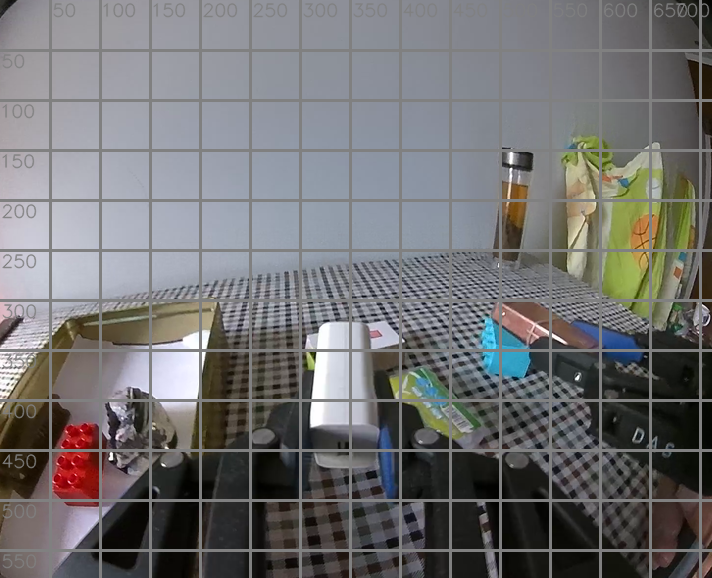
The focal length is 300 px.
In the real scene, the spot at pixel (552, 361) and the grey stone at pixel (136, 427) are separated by 24.4 cm, point to point.
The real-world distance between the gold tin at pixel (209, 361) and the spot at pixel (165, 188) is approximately 32.4 cm.
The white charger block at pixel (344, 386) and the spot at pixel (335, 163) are 40.3 cm apart.
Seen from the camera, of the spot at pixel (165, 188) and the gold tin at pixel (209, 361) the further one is the spot at pixel (165, 188).
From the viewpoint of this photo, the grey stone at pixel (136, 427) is 13.0 cm away.
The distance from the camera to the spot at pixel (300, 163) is 41.2 cm.
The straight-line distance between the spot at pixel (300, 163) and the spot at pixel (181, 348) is 30.6 cm.
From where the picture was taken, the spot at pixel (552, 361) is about 13.2 cm away.
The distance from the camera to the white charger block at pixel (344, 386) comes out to 9.3 cm.
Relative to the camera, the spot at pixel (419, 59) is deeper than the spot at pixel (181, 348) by 13.1 cm.
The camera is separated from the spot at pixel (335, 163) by 42.7 cm.
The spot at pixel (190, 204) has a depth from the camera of 38.4 cm.
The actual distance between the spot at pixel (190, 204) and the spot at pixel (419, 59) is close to 43.9 cm.
